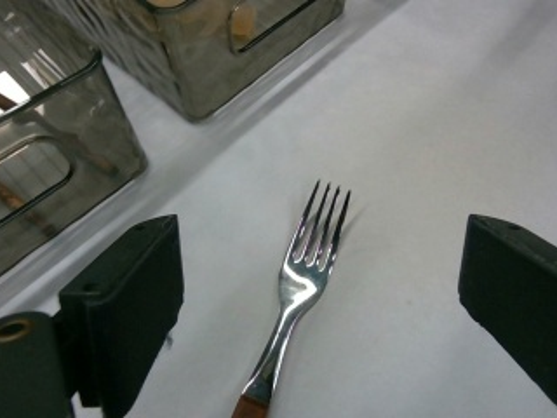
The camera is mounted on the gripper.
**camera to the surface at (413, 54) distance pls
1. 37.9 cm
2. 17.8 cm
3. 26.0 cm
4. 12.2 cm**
3. 26.0 cm

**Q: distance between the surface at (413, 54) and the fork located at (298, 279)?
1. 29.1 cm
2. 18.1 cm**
2. 18.1 cm

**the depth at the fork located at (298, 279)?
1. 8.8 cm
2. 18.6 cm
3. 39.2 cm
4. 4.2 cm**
2. 18.6 cm

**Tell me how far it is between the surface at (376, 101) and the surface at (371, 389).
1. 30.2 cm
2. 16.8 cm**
2. 16.8 cm

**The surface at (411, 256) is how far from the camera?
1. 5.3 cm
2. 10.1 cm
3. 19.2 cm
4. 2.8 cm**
3. 19.2 cm

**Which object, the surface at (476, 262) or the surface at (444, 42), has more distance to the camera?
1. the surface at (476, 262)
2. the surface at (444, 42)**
2. the surface at (444, 42)

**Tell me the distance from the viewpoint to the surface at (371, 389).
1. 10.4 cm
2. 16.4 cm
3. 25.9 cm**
2. 16.4 cm

